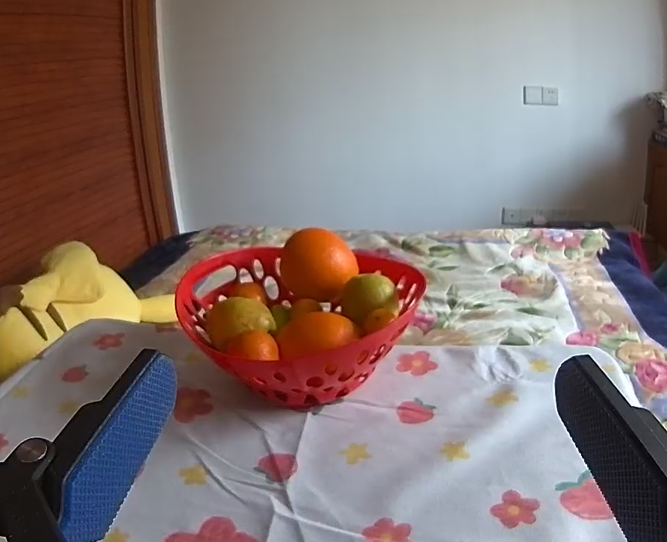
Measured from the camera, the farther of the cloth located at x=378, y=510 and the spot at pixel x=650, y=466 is the cloth located at x=378, y=510.
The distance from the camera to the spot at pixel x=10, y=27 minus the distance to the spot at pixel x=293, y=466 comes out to 39.8 cm.
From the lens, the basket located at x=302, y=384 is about 37.1 cm away.
